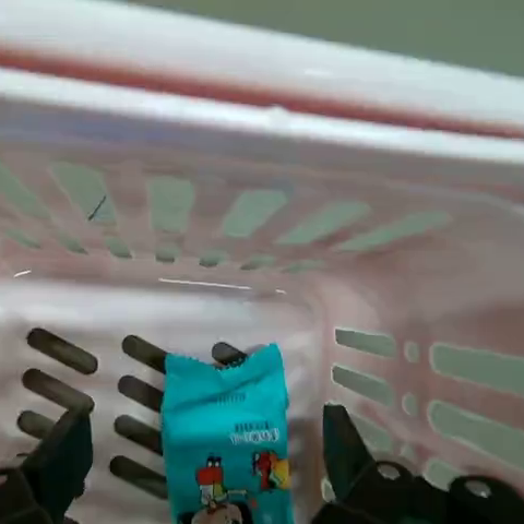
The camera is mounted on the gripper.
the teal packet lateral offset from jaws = right by 5 mm
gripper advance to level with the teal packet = 8 mm
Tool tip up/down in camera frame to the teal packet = down
